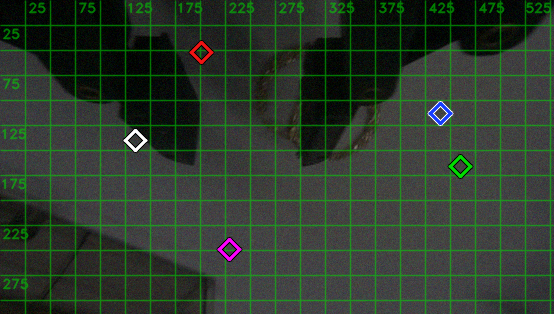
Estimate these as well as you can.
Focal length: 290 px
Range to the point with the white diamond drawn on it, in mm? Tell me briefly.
About 127 millimeters from the camera.

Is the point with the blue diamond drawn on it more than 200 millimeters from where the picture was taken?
No

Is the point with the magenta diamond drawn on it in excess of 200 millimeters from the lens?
No

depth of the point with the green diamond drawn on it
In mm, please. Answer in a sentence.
Its depth is about 162 millimeters.

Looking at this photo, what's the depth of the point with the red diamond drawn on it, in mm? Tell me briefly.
112 millimeters or so.

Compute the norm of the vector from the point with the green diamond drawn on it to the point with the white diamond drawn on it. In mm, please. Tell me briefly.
About 173 millimeters, straight-line.

